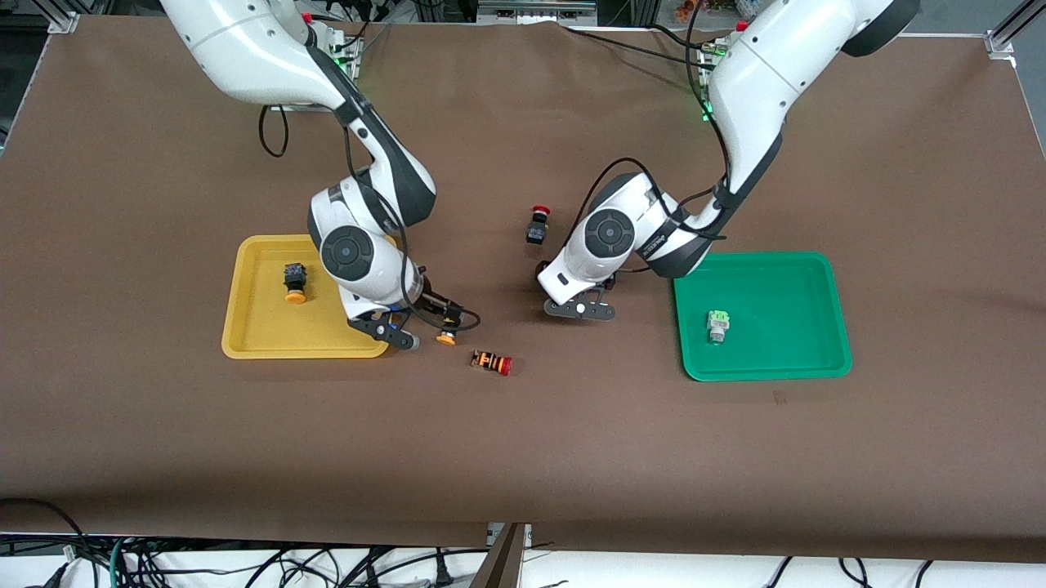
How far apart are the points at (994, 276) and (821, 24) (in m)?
0.875
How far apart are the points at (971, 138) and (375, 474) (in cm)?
150.7
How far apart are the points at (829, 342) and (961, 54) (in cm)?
86.0
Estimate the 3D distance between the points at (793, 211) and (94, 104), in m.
1.629
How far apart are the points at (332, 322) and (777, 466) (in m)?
0.911
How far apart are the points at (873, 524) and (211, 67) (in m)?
1.263
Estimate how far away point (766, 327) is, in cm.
108.3
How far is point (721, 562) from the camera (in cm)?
95.1
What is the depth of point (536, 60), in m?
1.287
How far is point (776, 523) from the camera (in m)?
0.968
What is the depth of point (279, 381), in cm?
104.9
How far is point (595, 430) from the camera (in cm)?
102.1
